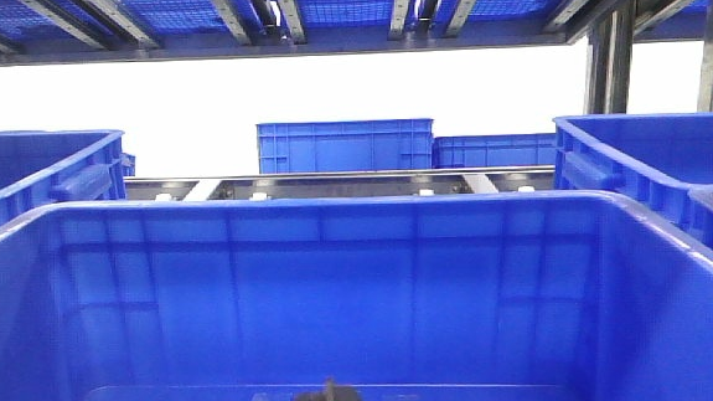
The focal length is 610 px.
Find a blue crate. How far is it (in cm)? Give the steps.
Location: (376, 145)
Edge pixels: (259, 148), (432, 143)
Size in the image = sqrt((432 - 259)^2 + (148 - 143)^2) = 173 px
True size ≈ 42.8 cm
Depth = focal length * true size / size in the image = 610 * 42.8 / 173 = 150.9 cm
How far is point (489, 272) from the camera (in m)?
0.461
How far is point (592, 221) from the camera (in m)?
0.439
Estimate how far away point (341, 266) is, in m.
0.465
